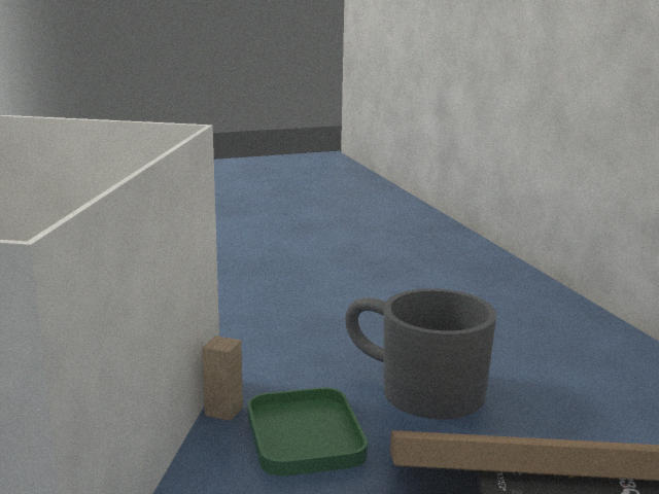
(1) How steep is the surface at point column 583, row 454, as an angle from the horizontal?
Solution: 59 deg.
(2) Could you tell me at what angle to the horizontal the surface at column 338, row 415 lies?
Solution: 0 deg.
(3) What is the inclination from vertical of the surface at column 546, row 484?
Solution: 90 deg.
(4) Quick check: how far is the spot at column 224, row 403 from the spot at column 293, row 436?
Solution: 0.052 m.
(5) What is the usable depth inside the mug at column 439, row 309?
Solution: 0.062 m.
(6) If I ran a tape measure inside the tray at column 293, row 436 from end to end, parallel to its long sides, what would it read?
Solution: 0.079 m.
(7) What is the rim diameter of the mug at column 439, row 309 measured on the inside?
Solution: 0.068 m.
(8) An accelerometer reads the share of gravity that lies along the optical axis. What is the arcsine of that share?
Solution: 19 deg.
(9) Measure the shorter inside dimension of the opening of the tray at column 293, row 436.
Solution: 0.063 m.
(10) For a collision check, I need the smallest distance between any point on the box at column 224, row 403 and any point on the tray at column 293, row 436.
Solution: 0.007 m.
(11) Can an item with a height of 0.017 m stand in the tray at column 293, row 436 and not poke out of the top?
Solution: Nope.
